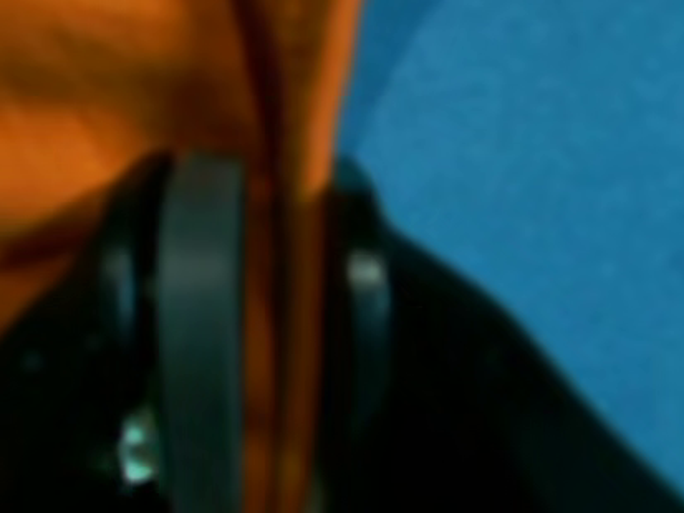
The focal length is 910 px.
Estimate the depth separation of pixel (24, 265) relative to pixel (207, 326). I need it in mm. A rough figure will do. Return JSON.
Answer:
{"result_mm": 22}
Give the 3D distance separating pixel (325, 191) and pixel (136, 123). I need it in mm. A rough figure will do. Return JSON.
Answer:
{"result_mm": 27}
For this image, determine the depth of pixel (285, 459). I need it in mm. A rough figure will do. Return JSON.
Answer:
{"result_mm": 94}
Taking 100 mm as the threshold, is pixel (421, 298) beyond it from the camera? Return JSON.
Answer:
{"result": false}
